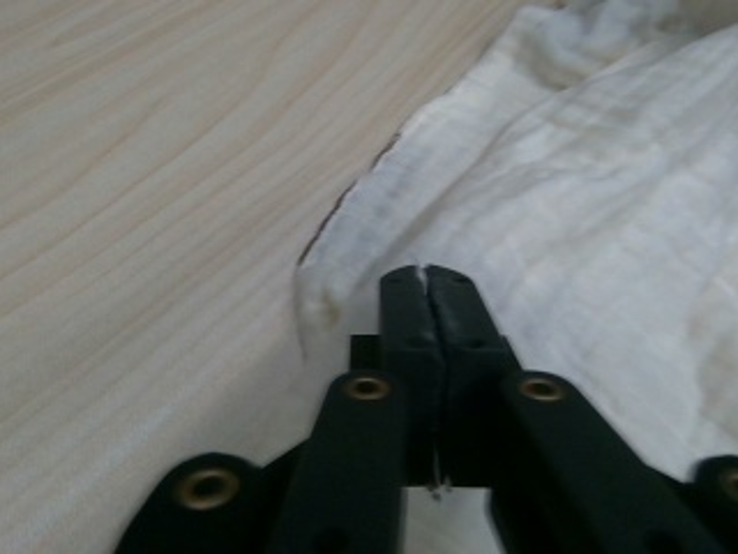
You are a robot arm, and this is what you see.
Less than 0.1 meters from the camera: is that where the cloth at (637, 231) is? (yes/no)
no
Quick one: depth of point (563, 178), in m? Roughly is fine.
0.14
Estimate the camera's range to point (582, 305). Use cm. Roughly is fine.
13
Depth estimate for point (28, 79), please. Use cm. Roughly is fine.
17
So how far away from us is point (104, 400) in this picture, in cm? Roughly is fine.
13
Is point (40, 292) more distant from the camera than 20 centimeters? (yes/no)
no
